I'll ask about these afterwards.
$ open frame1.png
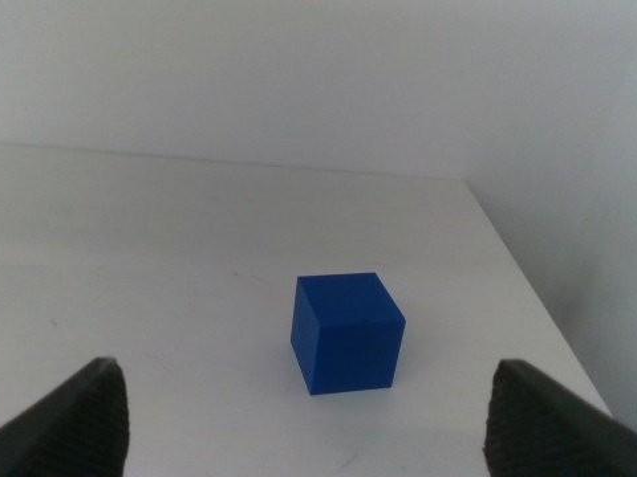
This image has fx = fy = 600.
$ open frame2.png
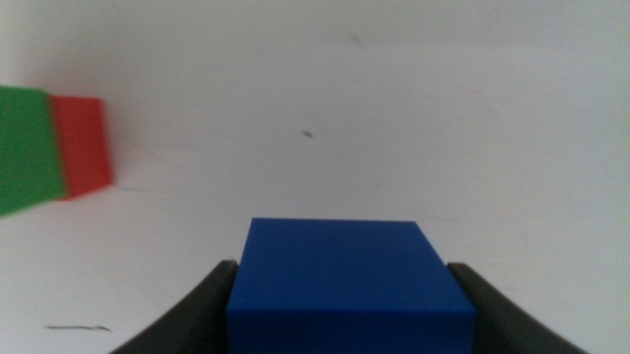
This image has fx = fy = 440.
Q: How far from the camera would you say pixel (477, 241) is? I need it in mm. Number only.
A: 274
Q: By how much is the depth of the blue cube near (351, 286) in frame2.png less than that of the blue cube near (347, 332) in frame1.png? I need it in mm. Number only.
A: 225
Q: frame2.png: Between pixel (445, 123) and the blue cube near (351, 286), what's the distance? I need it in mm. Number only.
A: 181
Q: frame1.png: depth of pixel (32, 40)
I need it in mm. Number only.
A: 576
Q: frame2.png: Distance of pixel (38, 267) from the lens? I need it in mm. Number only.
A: 268
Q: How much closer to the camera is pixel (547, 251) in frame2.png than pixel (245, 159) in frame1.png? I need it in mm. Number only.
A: 365
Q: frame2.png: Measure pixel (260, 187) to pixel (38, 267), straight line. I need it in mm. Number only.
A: 141
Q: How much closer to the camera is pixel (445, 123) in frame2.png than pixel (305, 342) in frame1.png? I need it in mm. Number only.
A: 90
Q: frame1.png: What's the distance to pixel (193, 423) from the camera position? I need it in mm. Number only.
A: 320
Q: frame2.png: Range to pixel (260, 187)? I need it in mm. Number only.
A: 265
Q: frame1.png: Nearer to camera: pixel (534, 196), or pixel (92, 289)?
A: pixel (92, 289)
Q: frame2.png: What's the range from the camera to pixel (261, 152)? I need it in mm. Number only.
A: 263
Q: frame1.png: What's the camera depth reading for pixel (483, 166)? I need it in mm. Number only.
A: 666
